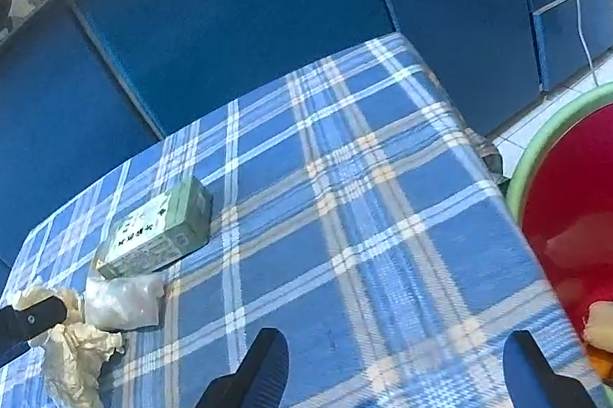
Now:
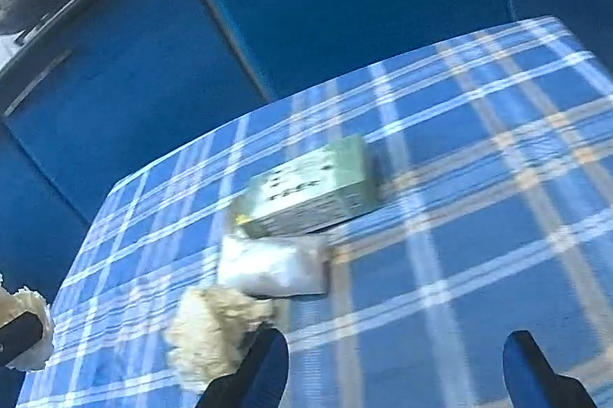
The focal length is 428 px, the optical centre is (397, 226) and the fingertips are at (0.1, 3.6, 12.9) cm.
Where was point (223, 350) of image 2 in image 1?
[79, 378]
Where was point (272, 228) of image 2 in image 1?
[122, 269]
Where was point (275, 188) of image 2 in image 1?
[125, 234]
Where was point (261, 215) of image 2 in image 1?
[112, 259]
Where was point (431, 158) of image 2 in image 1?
[253, 192]
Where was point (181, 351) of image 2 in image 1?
[51, 381]
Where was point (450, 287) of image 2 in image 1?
[247, 313]
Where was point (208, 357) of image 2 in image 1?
[68, 384]
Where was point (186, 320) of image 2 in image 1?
[52, 354]
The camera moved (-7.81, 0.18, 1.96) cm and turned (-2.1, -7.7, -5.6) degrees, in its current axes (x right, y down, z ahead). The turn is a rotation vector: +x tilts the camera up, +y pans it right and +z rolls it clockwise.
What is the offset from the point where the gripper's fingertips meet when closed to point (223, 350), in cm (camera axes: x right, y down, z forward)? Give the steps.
In image 1: (79, 378)
Lens distortion: too large to triangulate
Estimated depth ≈ 18.8 cm
Right of the camera ≈ -8.4 cm
Down from the camera ≈ 6.0 cm
From the fingertips = (right, down, depth) - fingertips = (-8.4, 6.0, 18.8) - (0.1, 3.6, 12.9) = (-8.5, 2.4, 5.9) cm
If I closed now, would that point be between the fingertips? no
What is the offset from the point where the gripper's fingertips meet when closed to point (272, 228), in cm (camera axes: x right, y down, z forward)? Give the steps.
In image 1: (122, 269)
Lens distortion: too large to triangulate
Estimated depth ≈ 25.2 cm
Right of the camera ≈ -7.6 cm
Down from the camera ≈ 0.1 cm
From the fingertips = (right, down, depth) - fingertips = (-7.6, 0.1, 25.2) - (0.1, 3.6, 12.9) = (-7.7, -3.5, 12.3) cm
If I closed now, would that point be between the fingertips? no
